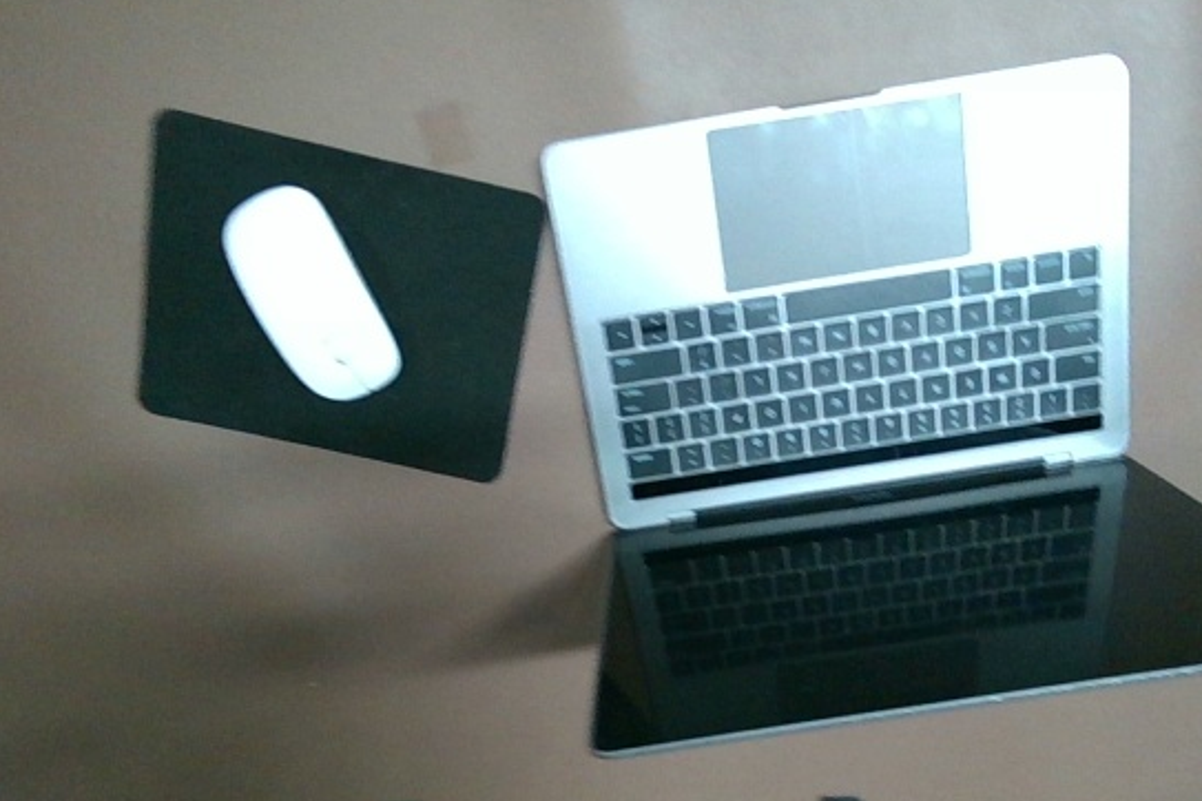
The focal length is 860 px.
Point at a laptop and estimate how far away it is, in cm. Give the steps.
Pixel: (859, 299)
Opposite edges: (577, 343), (1128, 255)
Span in the image = √((1128 − 577)² + (343 − 255)²) = 558 px
True span ≈ 30.2 cm
Depth = focal length × true span ÷ span in the image = 860 × 30.2 ÷ 558 = 46.5 cm
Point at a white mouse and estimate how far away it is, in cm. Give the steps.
Pixel: (288, 257)
Opposite edges: (255, 195), (361, 396)
Span in the image = √((361 − 255)² + (396 − 195)²) = 227 px
True span ≈ 11.4 cm
Depth = focal length × true span ÷ span in the image = 860 × 11.4 ÷ 227 = 43.2 cm
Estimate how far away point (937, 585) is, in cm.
39.7
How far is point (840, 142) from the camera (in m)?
0.441
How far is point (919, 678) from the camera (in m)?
0.332
